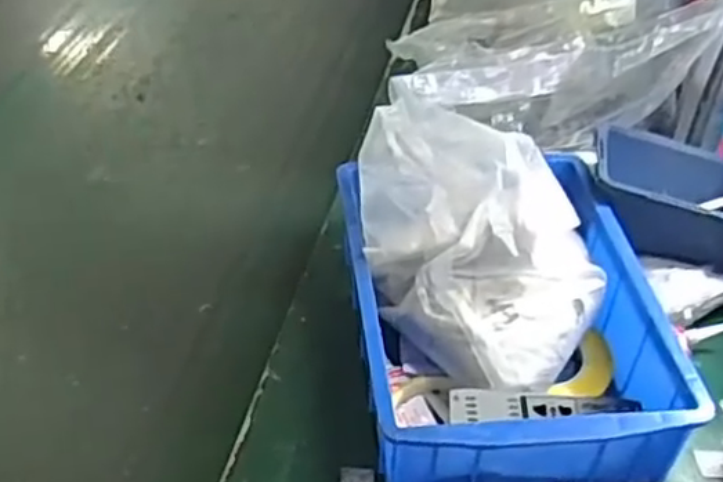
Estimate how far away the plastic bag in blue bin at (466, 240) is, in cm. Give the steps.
Opposite edges: (466, 116), (466, 387)
True span ~ 18.8 cm
Span in the image = 387 - 116 = 271 px
Focal length ~ 860 px
Depth = focal length * true span / span in the image = 860 * 18.8 / 271 = 59.7 cm
